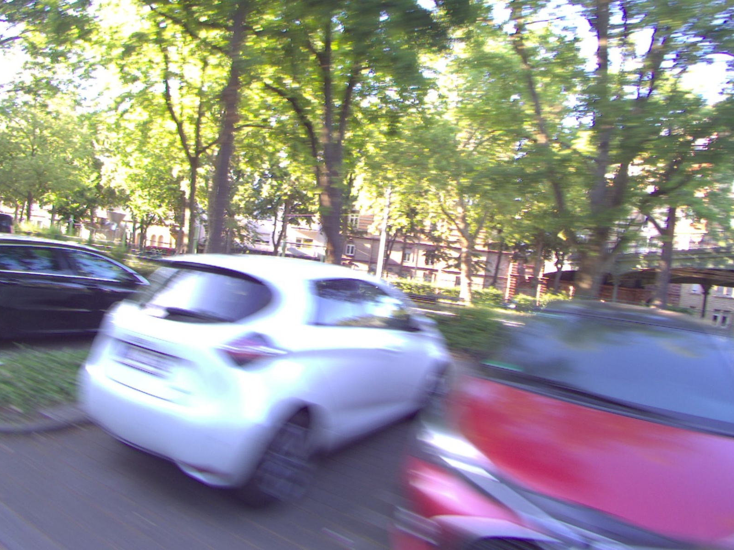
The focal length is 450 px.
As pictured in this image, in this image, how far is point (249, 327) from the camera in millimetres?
2717

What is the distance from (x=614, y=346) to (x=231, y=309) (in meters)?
2.32

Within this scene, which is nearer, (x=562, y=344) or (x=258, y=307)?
(x=258, y=307)

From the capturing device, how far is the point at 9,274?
18.3ft

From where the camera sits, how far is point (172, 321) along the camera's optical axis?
9.09 ft

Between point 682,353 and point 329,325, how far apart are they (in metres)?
2.20

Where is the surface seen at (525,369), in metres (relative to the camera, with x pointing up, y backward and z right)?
(-0.70, -3.55, 1.22)

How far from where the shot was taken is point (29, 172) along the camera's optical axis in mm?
24771

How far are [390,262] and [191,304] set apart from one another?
179ft

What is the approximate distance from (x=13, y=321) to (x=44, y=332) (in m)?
0.40

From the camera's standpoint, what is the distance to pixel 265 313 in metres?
2.71

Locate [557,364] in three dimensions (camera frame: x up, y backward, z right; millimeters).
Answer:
(-676, -3600, 1475)

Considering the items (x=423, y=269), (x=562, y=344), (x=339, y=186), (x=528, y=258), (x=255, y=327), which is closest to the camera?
(x=255, y=327)

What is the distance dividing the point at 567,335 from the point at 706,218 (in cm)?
2626

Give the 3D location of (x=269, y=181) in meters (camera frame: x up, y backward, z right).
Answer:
(8.78, -44.01, -9.55)

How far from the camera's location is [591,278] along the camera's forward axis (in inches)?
542

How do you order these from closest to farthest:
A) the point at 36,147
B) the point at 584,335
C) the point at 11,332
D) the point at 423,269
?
the point at 584,335, the point at 11,332, the point at 36,147, the point at 423,269

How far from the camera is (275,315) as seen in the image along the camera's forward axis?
2857mm

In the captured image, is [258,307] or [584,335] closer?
[258,307]

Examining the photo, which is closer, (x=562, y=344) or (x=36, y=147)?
(x=562, y=344)

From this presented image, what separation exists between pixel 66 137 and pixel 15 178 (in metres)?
3.99

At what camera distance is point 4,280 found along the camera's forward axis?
545 centimetres

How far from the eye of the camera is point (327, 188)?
1160 centimetres
